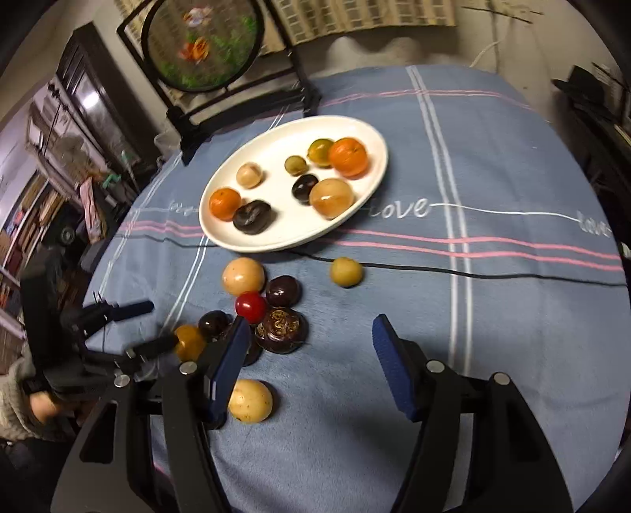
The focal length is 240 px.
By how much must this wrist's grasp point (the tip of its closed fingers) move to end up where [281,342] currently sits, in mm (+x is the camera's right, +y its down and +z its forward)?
(-26, 33, 60)

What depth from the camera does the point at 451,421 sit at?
0.05 metres

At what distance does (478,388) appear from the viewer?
64mm

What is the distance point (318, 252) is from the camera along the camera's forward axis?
24.4 cm

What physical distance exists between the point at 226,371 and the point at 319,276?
0.15 meters

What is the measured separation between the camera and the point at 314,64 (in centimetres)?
84.8

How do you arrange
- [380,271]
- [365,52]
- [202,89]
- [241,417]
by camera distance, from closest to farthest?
[241,417]
[380,271]
[202,89]
[365,52]

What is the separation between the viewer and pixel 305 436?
152mm

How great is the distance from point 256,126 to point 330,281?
43.3 cm

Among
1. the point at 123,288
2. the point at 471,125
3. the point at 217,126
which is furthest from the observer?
the point at 217,126

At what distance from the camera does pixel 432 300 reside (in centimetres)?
17.6

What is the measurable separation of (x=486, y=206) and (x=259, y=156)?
1.096 feet

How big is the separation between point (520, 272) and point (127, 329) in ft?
1.61

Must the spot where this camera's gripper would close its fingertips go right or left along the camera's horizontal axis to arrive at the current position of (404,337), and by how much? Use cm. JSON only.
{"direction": "right", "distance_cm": 7.0}

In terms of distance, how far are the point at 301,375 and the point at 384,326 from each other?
0.11m

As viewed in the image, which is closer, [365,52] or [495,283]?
[495,283]

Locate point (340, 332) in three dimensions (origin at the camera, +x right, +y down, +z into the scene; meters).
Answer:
(0.023, 0.062, 0.194)

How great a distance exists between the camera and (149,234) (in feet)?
1.29

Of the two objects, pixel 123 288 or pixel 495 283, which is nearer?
pixel 495 283

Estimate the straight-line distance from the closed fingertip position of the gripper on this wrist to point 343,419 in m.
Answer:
0.09

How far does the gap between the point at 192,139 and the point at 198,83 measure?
0.17 metres

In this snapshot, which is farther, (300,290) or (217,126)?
(217,126)

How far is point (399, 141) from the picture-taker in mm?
285

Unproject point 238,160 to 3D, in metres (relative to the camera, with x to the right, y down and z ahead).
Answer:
(-0.122, -0.160, 0.364)

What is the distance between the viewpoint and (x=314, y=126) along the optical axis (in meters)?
0.35

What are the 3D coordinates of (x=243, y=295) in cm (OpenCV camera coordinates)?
(-6.4, 3.5, 21.7)

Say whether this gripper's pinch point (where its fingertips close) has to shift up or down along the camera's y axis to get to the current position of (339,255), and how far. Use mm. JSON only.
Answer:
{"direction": "up", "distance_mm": 38}
